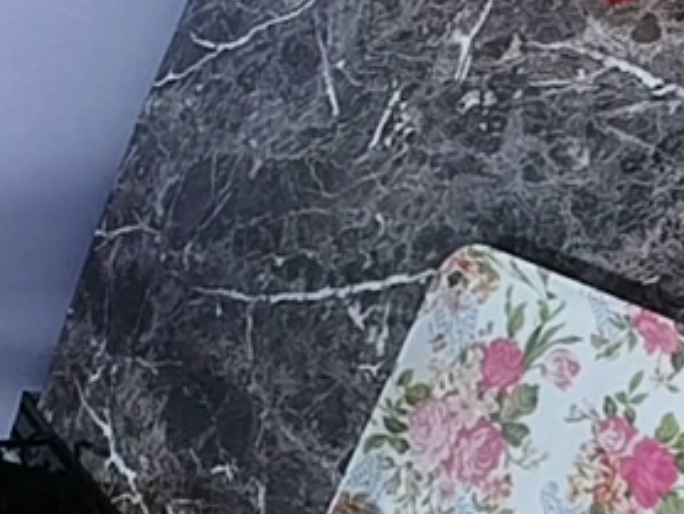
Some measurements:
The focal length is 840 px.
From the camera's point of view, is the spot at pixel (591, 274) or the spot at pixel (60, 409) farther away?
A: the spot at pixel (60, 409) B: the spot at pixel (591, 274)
A
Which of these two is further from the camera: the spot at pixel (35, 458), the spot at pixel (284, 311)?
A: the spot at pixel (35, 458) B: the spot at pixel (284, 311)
A
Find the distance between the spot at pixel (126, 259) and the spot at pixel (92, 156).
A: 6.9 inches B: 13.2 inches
A
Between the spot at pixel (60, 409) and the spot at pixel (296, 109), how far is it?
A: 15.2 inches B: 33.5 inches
A
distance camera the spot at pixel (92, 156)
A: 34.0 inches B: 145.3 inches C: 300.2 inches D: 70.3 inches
A
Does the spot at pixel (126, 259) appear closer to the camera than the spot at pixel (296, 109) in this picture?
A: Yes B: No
B
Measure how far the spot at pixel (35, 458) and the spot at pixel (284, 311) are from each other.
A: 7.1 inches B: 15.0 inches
B
